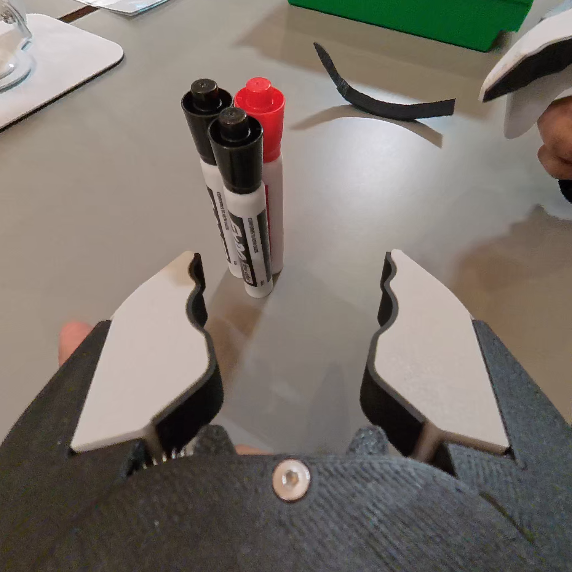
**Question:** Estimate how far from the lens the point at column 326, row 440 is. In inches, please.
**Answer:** 6 in.

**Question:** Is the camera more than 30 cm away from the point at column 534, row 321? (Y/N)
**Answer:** N.

